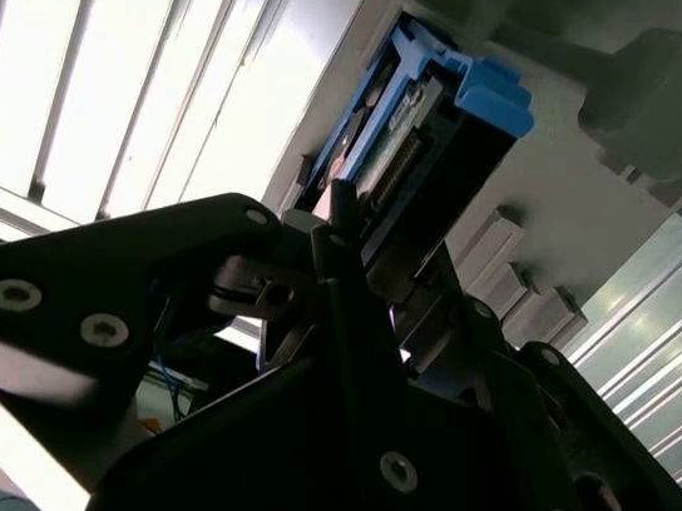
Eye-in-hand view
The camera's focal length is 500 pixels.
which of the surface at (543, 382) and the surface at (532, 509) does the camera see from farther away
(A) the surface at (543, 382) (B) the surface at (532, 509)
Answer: A
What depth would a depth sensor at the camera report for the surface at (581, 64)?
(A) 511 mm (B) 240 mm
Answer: B
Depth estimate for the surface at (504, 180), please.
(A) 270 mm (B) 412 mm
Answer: A
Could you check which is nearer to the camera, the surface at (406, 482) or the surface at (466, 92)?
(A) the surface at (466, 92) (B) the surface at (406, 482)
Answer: B
